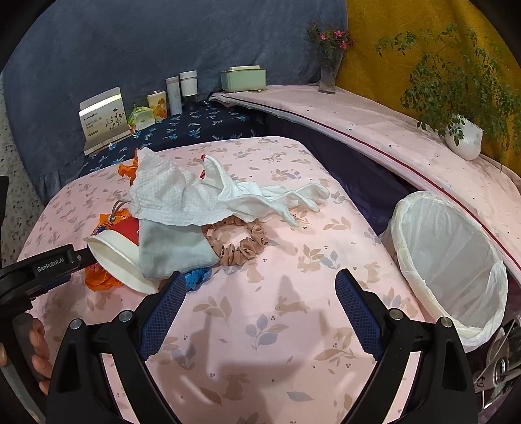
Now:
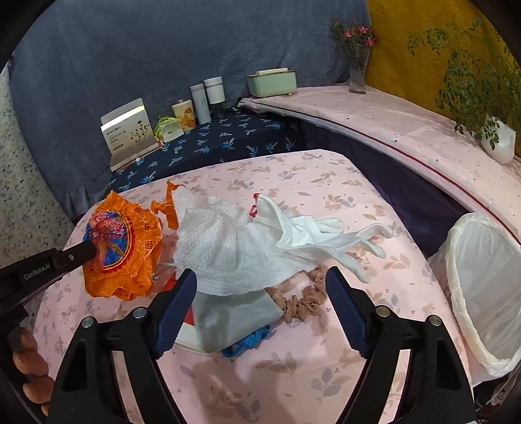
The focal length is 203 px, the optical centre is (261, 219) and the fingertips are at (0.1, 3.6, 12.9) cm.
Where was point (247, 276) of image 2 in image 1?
[190, 213]
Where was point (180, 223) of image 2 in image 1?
[139, 165]
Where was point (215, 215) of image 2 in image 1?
[168, 163]
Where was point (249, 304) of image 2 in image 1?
[190, 247]
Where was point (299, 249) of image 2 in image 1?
[236, 199]
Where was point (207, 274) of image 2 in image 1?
[154, 203]
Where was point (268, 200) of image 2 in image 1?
[214, 160]
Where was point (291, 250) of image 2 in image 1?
[230, 201]
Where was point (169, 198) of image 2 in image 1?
[135, 161]
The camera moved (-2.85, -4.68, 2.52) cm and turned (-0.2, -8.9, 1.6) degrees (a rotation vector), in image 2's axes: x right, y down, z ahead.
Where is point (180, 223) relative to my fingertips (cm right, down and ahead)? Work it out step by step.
Match in image 1: (139, 165)
Lens distortion: too large to triangulate
Depth: about 15.5 cm
Right of the camera: about -6.6 cm
Down from the camera: about 0.3 cm
From the fingertips = (right, down, depth) - fingertips = (-6.6, 0.3, 15.5) - (0.1, 3.6, 12.9) = (-6.7, -3.3, 2.6) cm
Would closing now pinch that exact spot? no
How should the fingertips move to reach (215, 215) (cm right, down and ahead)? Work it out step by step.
Match in image 1: (168, 163)
Lens distortion: too large to triangulate
Depth: about 16.8 cm
Right of the camera = (x - centre x) * depth / focal length = (215 - 261) * 16.8 / 203 = -3.8 cm
Down from the camera = (y - centre y) * depth / focal length = (215 - 219) * 16.8 / 203 = -0.3 cm
From the fingertips = (right, down, depth) - fingertips = (-3.8, -0.3, 16.8) - (0.1, 3.6, 12.9) = (-3.9, -3.9, 3.9) cm
Would closing now pinch that exact spot? no
